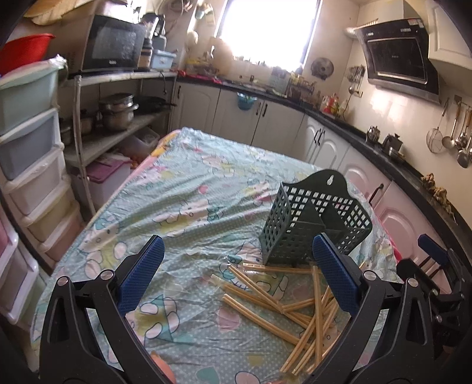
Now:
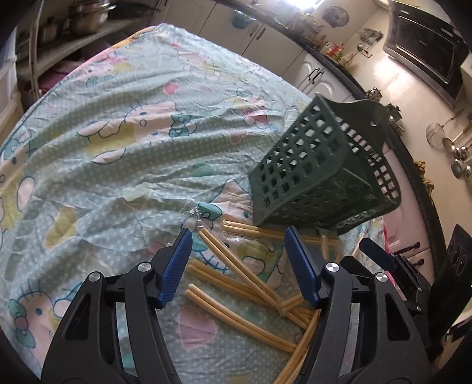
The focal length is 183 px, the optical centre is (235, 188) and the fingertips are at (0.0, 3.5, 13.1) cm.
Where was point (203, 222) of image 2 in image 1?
[231, 264]
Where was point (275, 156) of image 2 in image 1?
[269, 223]
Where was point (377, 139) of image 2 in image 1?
[339, 190]
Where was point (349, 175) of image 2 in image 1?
[304, 223]
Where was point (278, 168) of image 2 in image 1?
[270, 229]
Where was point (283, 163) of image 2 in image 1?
[272, 225]
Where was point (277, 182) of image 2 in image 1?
[270, 237]
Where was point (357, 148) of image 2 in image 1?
[326, 202]
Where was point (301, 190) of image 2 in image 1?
[278, 238]
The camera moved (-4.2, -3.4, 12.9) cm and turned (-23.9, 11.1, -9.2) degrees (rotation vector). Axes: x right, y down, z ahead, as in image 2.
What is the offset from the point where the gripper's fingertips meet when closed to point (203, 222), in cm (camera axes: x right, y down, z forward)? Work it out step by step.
Same point in image 1: (231, 264)
Lens distortion: too large to triangulate
Depth ≈ 15.3 cm
Right of the camera ≈ -2.8 cm
Down from the camera ≈ 3.0 cm
From the fingertips = (right, down, depth) - fingertips = (-2.8, 3.0, 15.3) - (0.0, 3.5, 13.1) = (-2.8, -0.5, 2.2) cm
Between the fingers? no
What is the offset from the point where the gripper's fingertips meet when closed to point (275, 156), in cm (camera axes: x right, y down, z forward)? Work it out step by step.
Same point in image 1: (269, 223)
Lens distortion: small
Without the rotation = (269, 223) rotated by (23.9, -11.1, 9.2) degrees = (233, 148)
Shift in x = 233 - 275 = -42 px
Pixels from centre = 233 - 235 = -2 px
Depth = (focal length · move right - pixels from centre · move ahead) / shift = (183 · (-4.2) - (-2) · 12.9) / (-42) = (-768.6 - (-25.8)) / (-42) = -742.8 / (-42) = 17.7 cm
Right of the camera = (x - centre x) · depth / focal length = (275 - 235) · 17.7 / 183 = 3.9 cm
Down from the camera = (y - centre y) · depth / focal length = (156 - 188) · 17.7 / 183 = -3.1 cm
From the fingertips = (right, down, depth) - fingertips = (3.9, -3.1, 17.7) - (0.0, 3.5, 13.1) = (3.9, -6.6, 4.6) cm
Between the fingers? no
